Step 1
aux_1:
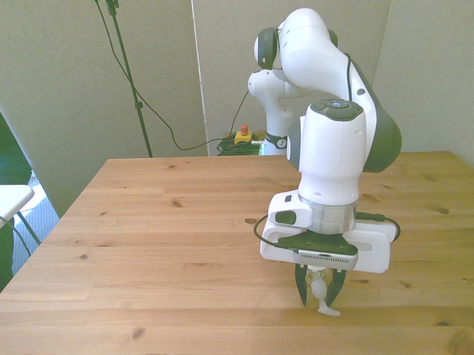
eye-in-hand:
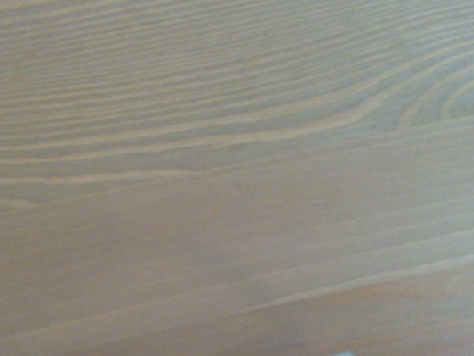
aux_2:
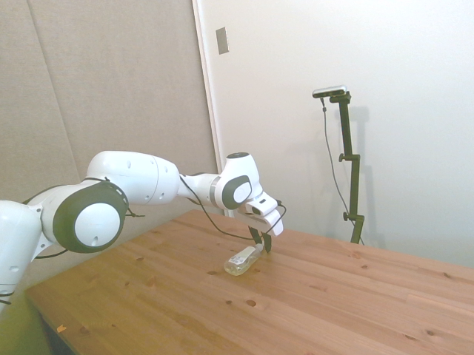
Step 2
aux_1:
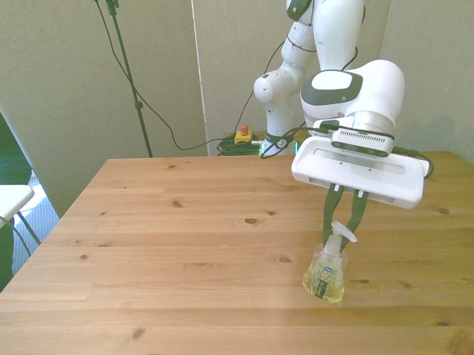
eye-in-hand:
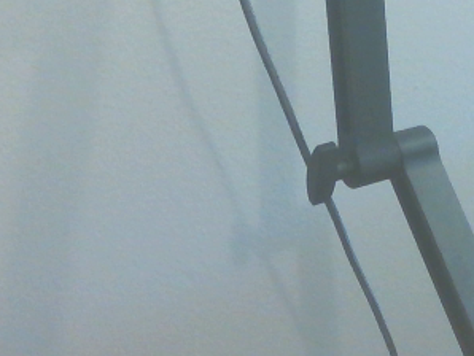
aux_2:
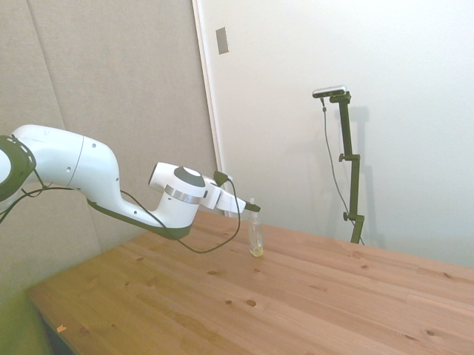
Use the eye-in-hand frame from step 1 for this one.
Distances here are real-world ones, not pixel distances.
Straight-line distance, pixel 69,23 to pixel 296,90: 3.2 inches.
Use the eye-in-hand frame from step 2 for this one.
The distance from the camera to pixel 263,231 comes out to 28.7 inches.
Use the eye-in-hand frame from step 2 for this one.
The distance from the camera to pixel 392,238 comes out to 30.8 inches.
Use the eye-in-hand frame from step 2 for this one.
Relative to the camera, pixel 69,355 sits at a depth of 27.5 inches.
